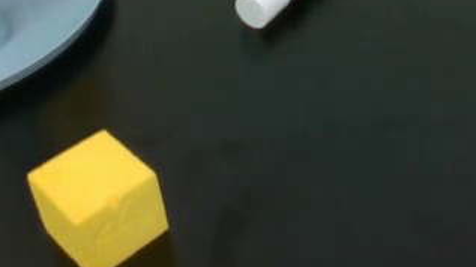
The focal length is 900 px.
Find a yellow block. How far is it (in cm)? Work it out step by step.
Position in the image: (96, 195)
Edge pixels: (67, 150), (133, 252)
Size in pixels = sqrt((133 - 67)^2 + (252 - 150)^2) = 121 px
True size: about 4.6 cm
Depth = focal length * true size / size in pixels = 900 * 4.6 / 121 = 34.2 cm
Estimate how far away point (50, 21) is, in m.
0.452
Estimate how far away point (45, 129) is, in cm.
40.3
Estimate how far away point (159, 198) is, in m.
0.347
